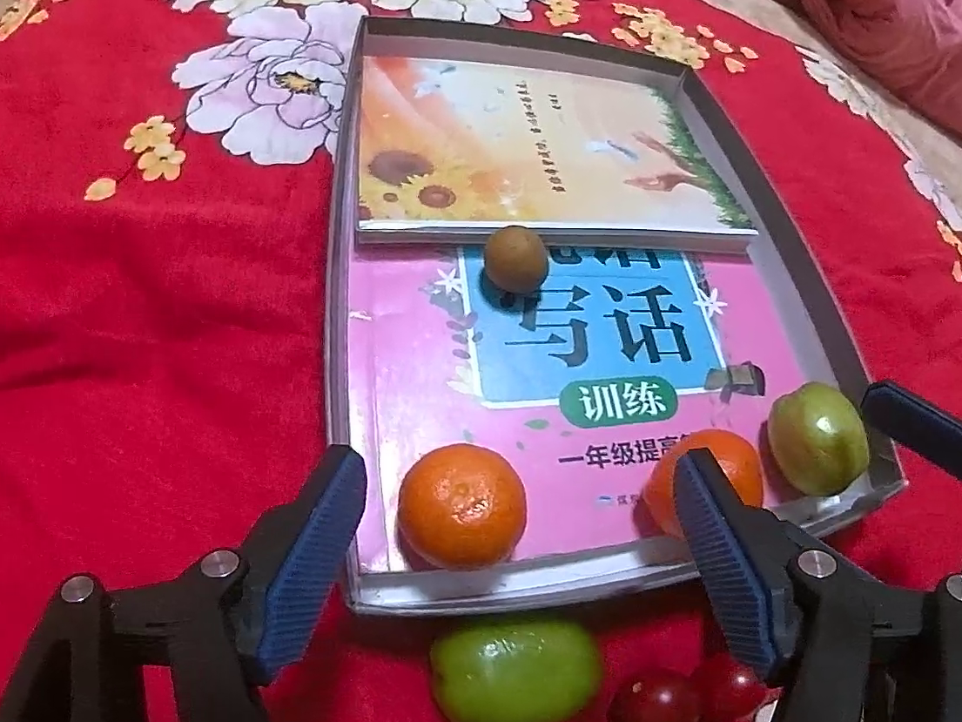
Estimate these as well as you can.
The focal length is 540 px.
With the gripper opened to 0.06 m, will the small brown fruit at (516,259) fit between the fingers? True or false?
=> true
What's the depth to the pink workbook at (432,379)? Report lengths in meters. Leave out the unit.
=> 0.193
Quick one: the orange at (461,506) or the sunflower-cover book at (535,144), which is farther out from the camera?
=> sunflower-cover book
